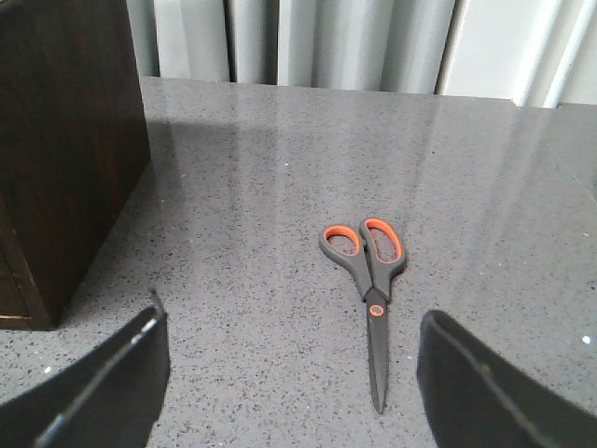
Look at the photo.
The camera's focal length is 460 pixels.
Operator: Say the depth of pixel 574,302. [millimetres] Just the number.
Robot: 385
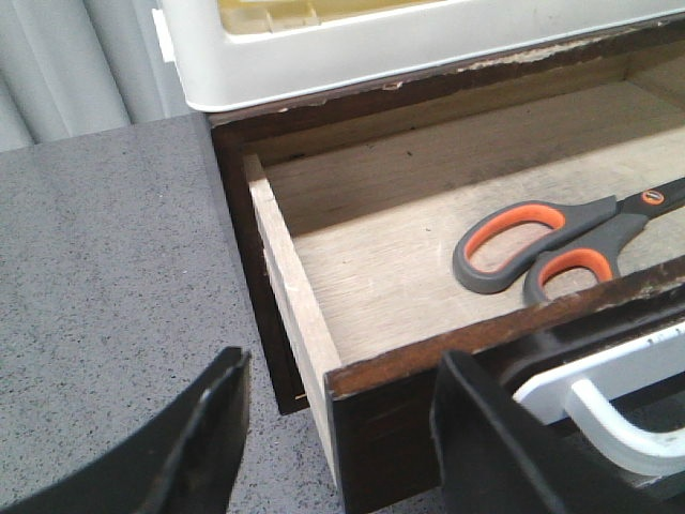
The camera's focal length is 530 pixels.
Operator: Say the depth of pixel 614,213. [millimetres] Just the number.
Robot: 286
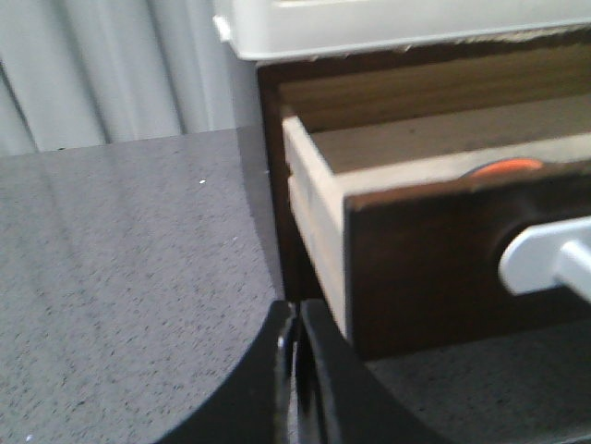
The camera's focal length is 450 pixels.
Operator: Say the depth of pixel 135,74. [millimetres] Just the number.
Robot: 701
